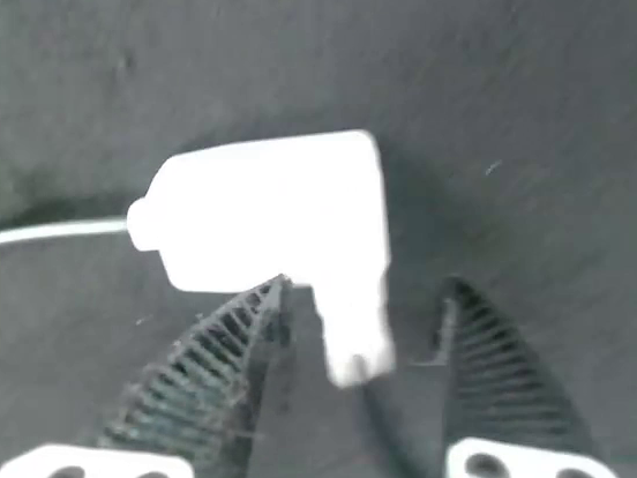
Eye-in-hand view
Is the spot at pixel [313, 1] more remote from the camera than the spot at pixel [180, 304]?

no

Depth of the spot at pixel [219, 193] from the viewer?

Roughly 11.6 centimetres.

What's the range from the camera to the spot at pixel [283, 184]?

Around 11.4 centimetres.

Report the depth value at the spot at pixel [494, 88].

Its depth is about 11.6 centimetres.

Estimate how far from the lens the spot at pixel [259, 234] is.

It's 11.9 centimetres away.

